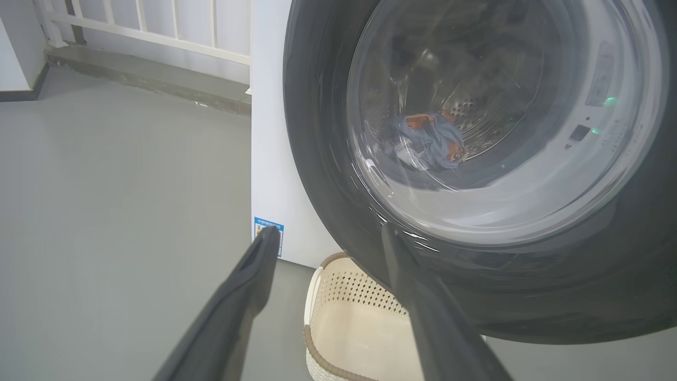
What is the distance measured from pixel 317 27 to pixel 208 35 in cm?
92.6

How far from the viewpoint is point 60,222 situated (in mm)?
566

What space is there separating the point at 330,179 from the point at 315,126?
0.09 metres

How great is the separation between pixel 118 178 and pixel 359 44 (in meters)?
0.77

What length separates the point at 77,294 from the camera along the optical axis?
46.1cm

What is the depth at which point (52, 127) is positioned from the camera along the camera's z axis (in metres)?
0.81

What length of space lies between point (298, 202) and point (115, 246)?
1.422ft

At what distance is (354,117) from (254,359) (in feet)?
1.47

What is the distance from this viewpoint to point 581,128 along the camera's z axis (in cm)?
37.0

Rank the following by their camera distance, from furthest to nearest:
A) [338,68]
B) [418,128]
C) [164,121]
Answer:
[164,121]
[418,128]
[338,68]

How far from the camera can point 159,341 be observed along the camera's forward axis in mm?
436

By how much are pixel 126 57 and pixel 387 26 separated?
139.6cm

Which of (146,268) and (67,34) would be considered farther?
(67,34)

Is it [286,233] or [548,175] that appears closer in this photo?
[548,175]

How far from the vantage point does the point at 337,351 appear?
0.50m

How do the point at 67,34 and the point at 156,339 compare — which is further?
the point at 67,34

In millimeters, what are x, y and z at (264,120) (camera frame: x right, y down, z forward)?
(-126, -106, 432)

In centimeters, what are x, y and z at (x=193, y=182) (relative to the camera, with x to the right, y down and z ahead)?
(-43.8, -0.6, 77.3)

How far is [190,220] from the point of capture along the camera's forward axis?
2.181 ft

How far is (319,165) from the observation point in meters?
0.42

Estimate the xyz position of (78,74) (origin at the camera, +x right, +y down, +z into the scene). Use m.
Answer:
(-1.162, -0.488, 1.083)

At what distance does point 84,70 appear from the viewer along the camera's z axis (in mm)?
1089

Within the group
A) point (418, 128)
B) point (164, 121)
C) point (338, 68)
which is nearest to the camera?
point (338, 68)
